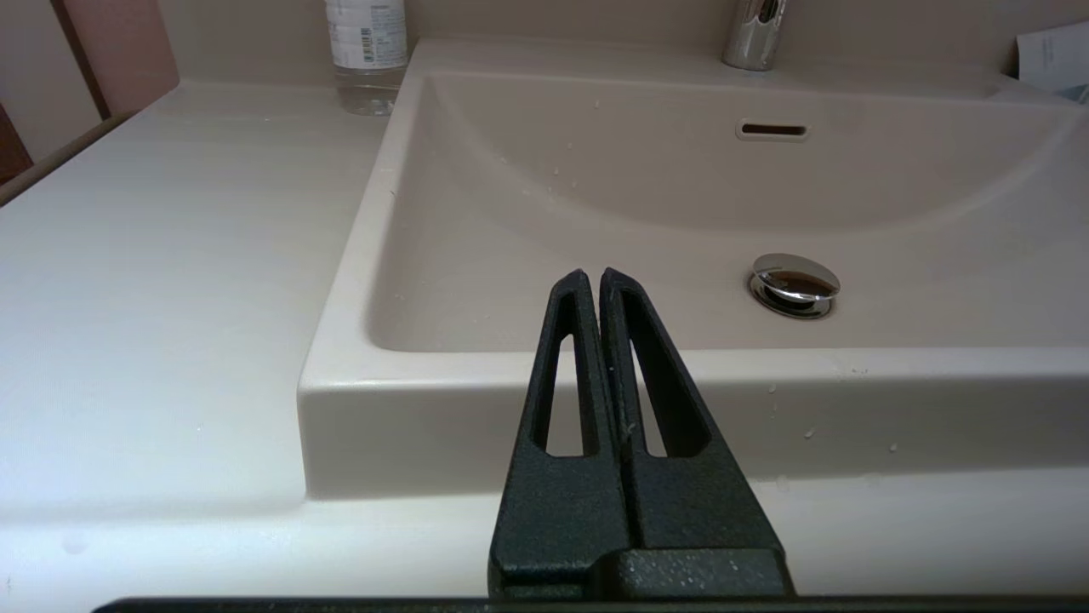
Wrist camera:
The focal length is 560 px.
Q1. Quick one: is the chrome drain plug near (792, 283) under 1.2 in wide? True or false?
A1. false

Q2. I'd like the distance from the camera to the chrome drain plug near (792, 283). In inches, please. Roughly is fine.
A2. 17 in

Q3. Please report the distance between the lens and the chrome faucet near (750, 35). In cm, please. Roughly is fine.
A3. 51 cm

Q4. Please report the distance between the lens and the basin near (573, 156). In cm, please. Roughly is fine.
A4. 48 cm

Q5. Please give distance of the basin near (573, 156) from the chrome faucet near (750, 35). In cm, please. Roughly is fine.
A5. 21 cm

